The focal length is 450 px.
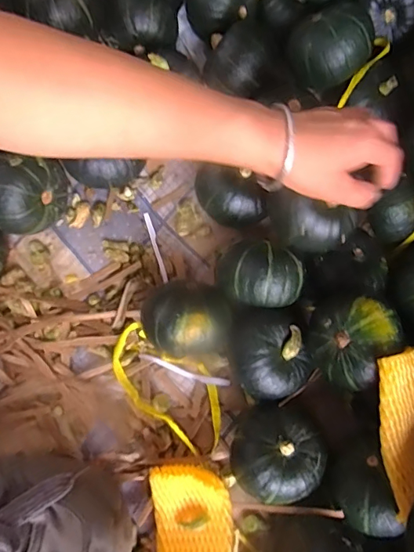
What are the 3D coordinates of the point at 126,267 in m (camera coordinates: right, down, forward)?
(-0.087, -0.010, 0.507)

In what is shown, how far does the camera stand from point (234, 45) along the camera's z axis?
47.3cm

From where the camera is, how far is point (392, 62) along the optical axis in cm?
50.4

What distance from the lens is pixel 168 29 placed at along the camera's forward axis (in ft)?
1.66

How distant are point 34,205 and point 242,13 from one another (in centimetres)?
32.0

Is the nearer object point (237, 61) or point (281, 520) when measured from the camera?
point (281, 520)

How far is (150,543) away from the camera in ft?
1.46

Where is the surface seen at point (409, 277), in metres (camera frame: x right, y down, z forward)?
(0.206, 0.002, 0.439)

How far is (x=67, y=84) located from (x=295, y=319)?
0.29 meters

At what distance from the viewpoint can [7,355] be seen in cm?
49.3

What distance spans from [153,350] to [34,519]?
17.6 centimetres

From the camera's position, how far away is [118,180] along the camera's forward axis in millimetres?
504

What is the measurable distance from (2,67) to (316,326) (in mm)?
309

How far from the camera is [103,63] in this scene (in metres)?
0.26

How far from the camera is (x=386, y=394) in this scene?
355mm

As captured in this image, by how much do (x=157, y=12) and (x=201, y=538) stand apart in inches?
21.43

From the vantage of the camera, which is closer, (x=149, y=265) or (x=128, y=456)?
(x=128, y=456)

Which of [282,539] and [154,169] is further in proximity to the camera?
[154,169]

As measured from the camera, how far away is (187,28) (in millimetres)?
558

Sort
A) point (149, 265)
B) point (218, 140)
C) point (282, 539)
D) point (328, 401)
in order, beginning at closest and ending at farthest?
point (218, 140) → point (282, 539) → point (328, 401) → point (149, 265)

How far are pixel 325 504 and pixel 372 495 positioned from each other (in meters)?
0.04

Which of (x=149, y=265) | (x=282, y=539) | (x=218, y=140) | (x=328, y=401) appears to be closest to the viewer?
(x=218, y=140)

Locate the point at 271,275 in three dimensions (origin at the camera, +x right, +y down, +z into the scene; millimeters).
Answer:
(62, -1, 419)
